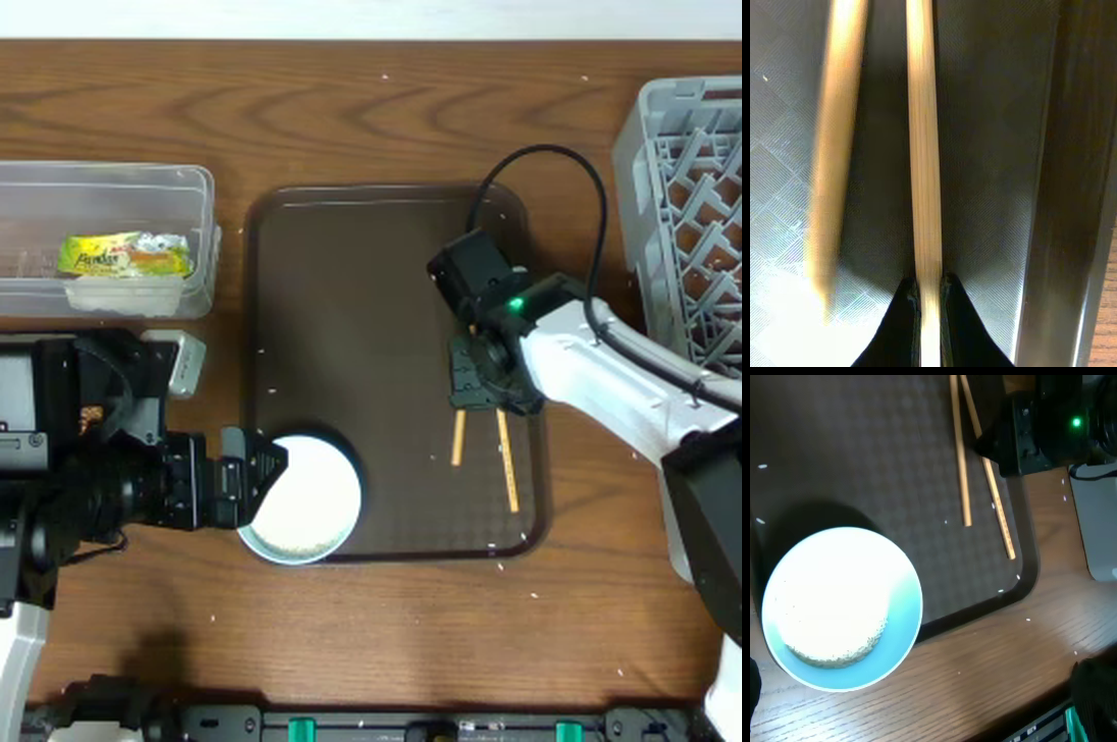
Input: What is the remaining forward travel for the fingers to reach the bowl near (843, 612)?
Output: Roughly 15.7 centimetres.
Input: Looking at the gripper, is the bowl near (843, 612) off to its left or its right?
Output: Pretty sure it's left.
